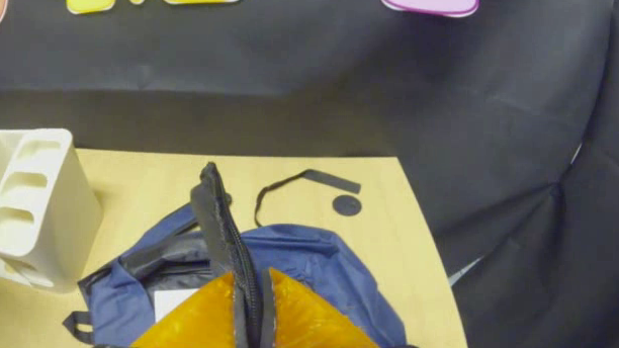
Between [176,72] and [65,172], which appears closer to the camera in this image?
[65,172]

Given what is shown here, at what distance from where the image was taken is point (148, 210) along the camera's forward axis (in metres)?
0.570

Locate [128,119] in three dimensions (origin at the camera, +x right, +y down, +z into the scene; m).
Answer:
(-0.383, -0.131, 0.631)

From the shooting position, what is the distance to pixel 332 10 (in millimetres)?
486

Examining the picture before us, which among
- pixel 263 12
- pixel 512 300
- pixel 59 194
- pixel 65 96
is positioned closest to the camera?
pixel 59 194

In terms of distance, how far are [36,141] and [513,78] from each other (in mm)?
874

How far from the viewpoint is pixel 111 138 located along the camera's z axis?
0.669 metres

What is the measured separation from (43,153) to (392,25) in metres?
0.621

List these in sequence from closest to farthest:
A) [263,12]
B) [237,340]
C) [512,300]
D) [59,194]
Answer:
[237,340], [59,194], [263,12], [512,300]

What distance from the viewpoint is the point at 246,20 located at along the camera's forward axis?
49.6 centimetres

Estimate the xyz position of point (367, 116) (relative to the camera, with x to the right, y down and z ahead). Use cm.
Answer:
(11.9, -12.7, 64.9)

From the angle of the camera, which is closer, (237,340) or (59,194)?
(237,340)

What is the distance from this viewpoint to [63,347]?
322 mm

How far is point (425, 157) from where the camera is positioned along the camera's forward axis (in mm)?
711

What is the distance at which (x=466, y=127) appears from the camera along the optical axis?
2.121ft

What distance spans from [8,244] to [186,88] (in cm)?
44.4

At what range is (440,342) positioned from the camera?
1.365ft

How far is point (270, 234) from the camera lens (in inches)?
19.60

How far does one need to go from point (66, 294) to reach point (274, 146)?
0.524 meters

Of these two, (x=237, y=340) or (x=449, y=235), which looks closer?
(x=237, y=340)

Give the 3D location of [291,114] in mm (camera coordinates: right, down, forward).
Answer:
(-32, -131, 639)

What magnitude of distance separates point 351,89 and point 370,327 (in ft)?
1.485

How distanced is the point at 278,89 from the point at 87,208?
422 mm
